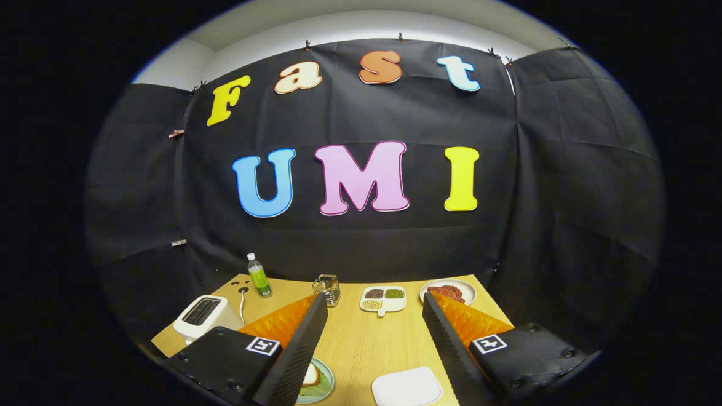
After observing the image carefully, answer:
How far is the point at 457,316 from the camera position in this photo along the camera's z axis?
9.1 centimetres

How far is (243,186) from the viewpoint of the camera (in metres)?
0.840

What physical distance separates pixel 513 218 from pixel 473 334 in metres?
0.975

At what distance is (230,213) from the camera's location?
2.852 feet

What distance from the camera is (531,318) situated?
562mm

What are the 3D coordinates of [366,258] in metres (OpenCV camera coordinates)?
(0.022, 0.269, 0.833)

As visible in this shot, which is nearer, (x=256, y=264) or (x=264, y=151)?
(x=256, y=264)

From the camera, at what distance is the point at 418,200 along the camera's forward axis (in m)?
0.796

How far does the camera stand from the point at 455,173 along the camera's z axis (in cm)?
77.7

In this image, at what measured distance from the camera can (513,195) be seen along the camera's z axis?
2.533 feet

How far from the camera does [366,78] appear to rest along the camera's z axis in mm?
760

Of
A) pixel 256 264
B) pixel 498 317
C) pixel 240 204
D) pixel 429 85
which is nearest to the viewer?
pixel 498 317

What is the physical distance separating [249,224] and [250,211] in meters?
0.076

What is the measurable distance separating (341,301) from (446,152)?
80.1cm

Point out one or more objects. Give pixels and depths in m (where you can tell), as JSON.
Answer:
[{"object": "round pale green plate", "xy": [329, 374]}, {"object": "white two-slot toaster", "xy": [203, 317]}, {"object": "light wooden tabletop", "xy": [353, 344], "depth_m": 0.420}, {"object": "green label", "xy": [259, 275], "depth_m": 0.668}, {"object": "small wire metal basket", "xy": [326, 288]}, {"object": "white rounded rectangular tray", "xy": [406, 389]}]

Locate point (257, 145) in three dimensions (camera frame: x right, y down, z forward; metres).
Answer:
(-0.484, -0.312, 0.818)

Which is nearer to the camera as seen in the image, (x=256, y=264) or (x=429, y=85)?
(x=256, y=264)

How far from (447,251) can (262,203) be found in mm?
868
